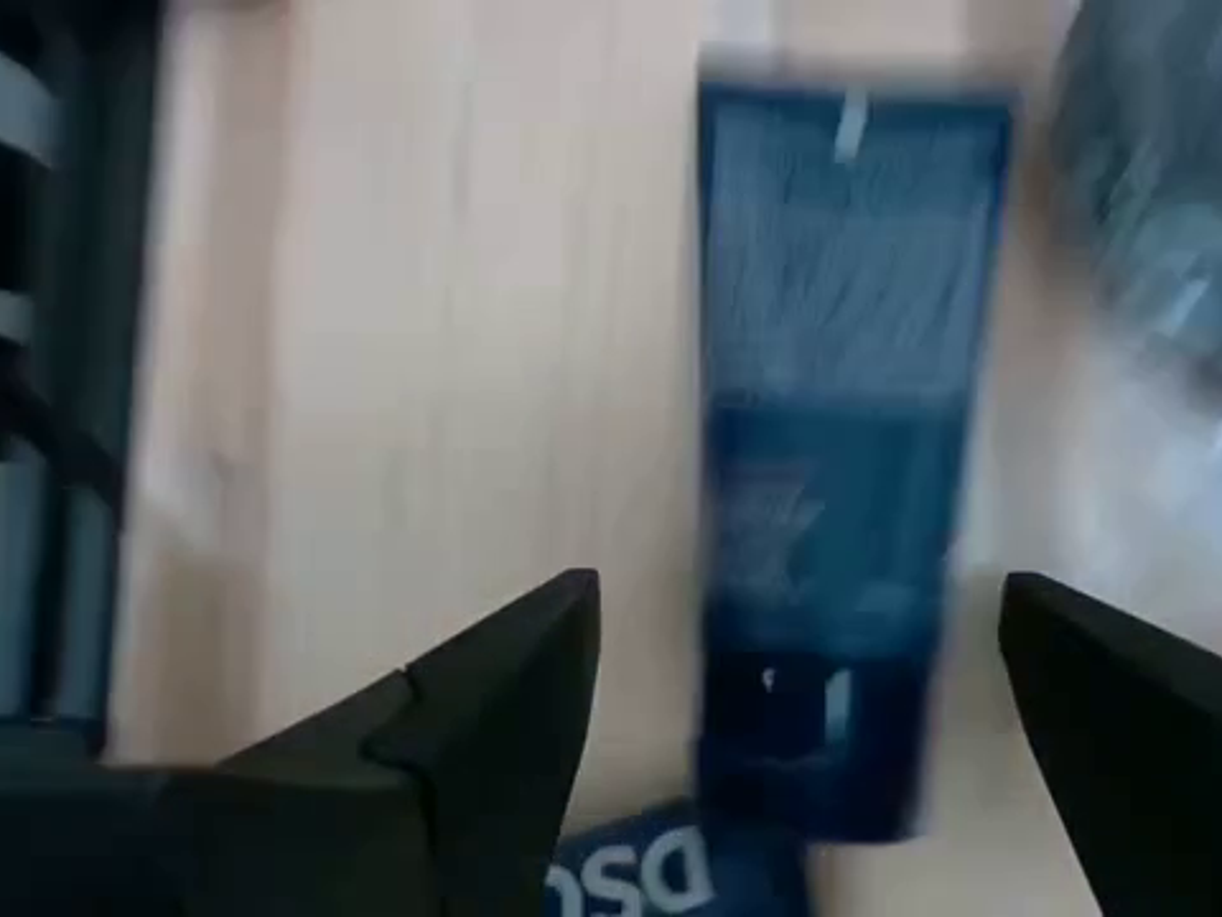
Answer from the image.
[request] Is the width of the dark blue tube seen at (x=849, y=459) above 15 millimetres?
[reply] yes
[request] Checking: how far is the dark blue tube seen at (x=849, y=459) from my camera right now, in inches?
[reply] 3.9
